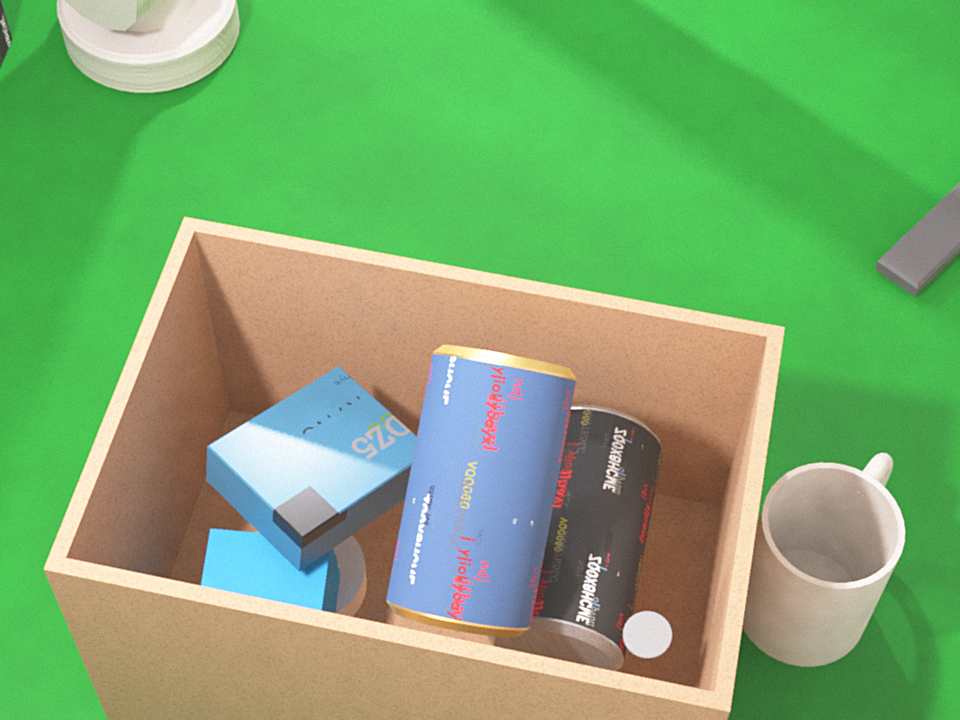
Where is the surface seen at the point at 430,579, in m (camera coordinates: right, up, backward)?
(-0.021, -0.095, -0.743)

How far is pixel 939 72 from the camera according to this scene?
114.8 cm

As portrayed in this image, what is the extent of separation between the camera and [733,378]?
852 mm

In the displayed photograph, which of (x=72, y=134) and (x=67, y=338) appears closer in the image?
(x=67, y=338)

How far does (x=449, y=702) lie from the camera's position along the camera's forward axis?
2.520ft

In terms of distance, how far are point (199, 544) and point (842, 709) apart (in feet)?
1.165

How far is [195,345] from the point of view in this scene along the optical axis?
2.917ft

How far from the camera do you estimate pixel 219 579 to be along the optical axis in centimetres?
83.9

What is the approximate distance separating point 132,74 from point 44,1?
0.115 m

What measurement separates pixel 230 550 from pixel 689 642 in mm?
250

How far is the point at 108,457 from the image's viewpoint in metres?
0.779

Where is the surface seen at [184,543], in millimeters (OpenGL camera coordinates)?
(-162, -101, -938)

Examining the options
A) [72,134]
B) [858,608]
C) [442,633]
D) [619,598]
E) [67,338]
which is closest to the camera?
[619,598]

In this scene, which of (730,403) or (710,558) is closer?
(730,403)

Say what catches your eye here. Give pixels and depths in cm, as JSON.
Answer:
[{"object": "mug", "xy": [823, 544], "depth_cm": 93.1}]

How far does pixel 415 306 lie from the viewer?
2.822 feet

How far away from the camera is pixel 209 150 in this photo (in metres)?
1.099

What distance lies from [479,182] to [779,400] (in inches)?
9.40
